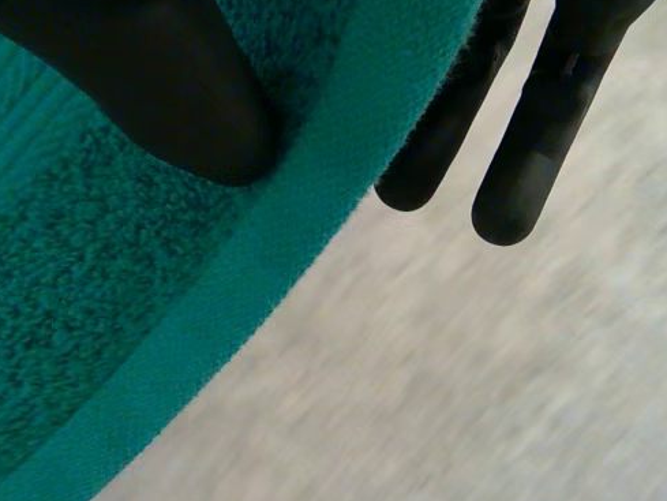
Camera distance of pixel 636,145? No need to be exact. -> Somewhere near 0.55m.
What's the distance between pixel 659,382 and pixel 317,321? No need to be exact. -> They're about 0.38m apart.
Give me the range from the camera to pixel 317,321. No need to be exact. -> I'd estimate 0.54m.
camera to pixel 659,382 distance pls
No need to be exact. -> 0.58m, roughly.
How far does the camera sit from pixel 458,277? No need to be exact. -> 0.55m or so.
